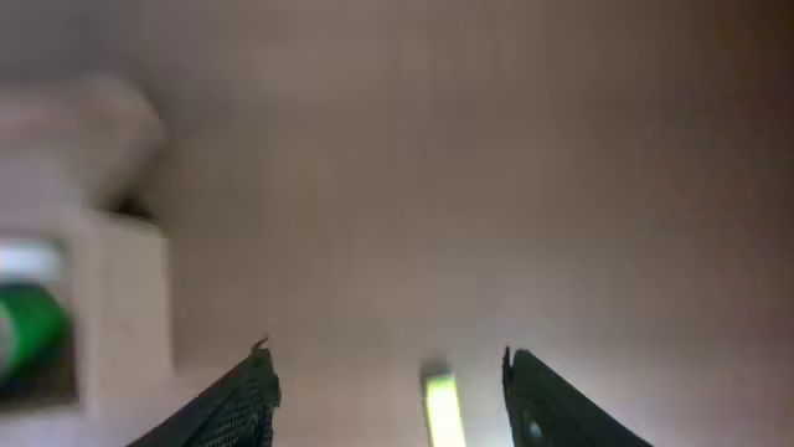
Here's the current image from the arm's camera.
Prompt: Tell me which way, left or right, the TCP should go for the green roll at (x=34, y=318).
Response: Confirmed: left.

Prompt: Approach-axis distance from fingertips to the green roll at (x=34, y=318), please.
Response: I'd say 0.187 m.

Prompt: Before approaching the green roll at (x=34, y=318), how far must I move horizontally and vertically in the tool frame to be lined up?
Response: It's 0.292 m left and 0.134 m down in the gripper's frame.

